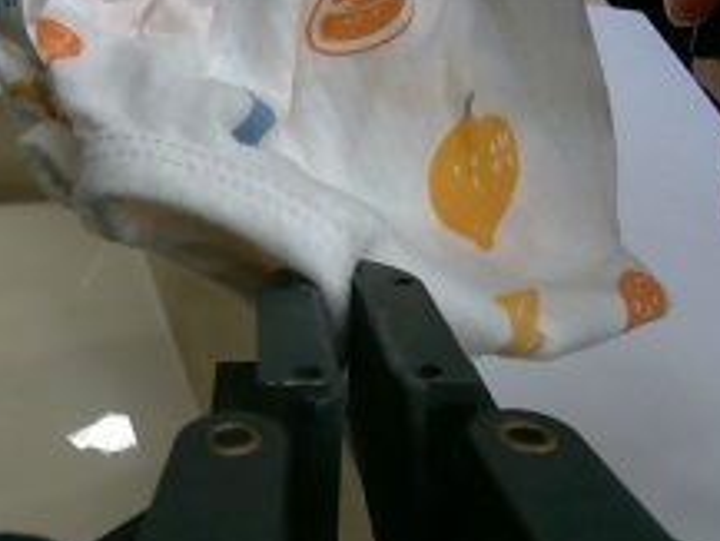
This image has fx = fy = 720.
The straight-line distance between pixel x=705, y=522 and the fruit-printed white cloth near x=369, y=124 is 37 cm.
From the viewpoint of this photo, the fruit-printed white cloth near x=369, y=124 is 15 cm away.
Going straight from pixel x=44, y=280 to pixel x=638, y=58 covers 64 cm.
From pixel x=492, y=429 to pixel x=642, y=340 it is 45 cm.
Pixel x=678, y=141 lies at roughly 68 cm from the camera.
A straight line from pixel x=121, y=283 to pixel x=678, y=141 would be 55 cm long.
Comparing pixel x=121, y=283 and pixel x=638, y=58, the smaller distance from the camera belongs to pixel x=121, y=283.
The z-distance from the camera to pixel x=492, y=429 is 7 cm.
